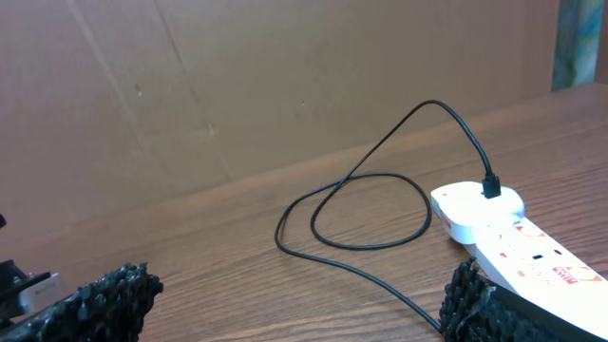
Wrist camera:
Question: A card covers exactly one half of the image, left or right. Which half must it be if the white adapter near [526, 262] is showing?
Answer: left

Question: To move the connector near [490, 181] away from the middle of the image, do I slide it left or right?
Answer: right

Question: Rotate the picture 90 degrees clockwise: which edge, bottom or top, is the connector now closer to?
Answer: bottom

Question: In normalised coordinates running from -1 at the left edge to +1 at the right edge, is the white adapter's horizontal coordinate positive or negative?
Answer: positive

